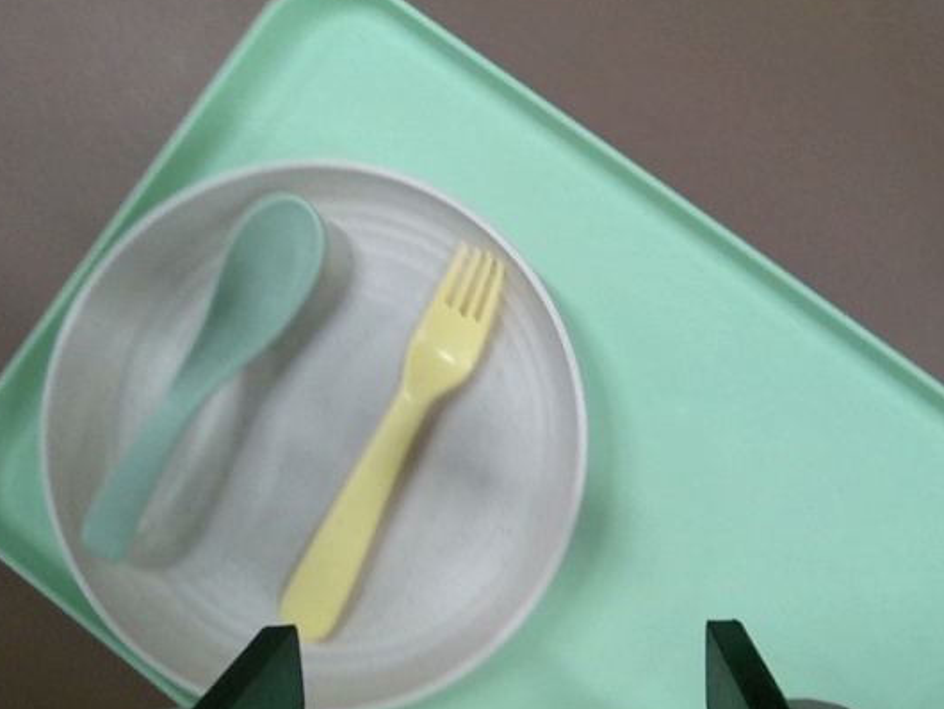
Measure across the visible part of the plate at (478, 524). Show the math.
Real size ~ 19.4 cm
Edges: (43, 439), (585, 439)
Size in pixels = 585 - 43 = 542 px
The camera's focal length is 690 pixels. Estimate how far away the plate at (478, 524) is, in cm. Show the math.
Distance from the camera = focal length * real size / size in pixels = 690 * 19.4 / 542 = 24.7 cm
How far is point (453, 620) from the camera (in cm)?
26.3
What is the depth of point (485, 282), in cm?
25.0
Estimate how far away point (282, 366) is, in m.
0.262
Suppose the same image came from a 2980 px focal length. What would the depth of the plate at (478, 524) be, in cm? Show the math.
Distance from the camera = focal length * real size / size in pixels = 2980 * 19.4 / 542 = 106.7 cm
